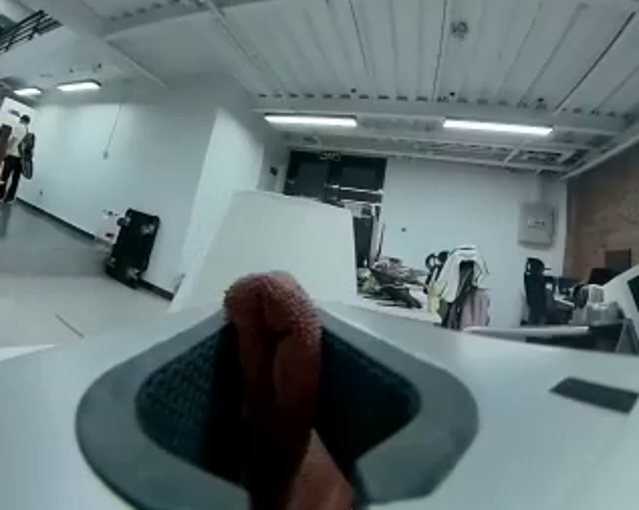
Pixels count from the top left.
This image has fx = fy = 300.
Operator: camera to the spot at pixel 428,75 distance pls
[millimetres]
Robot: 2821 mm
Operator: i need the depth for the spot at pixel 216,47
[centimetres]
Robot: 261.1 cm
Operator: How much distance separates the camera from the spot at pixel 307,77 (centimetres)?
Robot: 316.6 cm
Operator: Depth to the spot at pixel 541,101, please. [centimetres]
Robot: 289.4 cm
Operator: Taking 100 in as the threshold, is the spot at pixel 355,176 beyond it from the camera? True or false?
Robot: true
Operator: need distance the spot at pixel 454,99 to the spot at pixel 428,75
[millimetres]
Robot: 608 mm
